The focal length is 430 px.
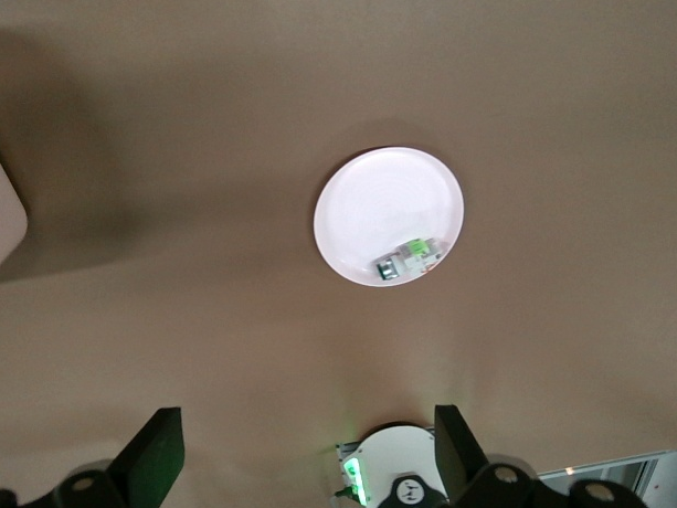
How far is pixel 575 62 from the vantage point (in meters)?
0.472

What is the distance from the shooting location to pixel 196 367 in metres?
0.613

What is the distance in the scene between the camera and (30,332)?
1.820ft

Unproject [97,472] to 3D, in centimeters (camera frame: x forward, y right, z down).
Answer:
(10.9, -6.2, 5.7)

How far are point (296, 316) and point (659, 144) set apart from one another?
515 millimetres

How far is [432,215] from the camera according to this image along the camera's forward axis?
21.21 inches

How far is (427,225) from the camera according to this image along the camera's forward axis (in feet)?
1.784

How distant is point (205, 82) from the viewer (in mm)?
439

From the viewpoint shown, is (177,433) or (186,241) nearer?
(177,433)

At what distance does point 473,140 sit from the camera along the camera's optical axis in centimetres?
50.2

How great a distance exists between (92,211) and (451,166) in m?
0.424

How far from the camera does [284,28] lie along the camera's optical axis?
1.390 ft

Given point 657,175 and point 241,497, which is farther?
point 241,497

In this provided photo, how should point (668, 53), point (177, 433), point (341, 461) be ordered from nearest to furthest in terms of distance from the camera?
point (177, 433) < point (668, 53) < point (341, 461)

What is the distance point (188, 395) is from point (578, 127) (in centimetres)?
64.3

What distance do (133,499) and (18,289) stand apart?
0.535 metres

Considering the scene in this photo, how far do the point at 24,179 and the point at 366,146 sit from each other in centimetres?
37.8

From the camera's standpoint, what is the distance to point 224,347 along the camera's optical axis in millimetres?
602

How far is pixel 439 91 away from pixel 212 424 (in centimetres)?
58.4

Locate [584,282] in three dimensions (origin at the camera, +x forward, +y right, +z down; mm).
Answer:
(623, 361, 41)

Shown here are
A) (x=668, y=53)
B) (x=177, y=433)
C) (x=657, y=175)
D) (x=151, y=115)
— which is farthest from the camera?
(x=657, y=175)

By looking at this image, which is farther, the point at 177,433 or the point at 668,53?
the point at 668,53

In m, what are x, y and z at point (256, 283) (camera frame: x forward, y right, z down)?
(0.559, -0.107, 0.038)
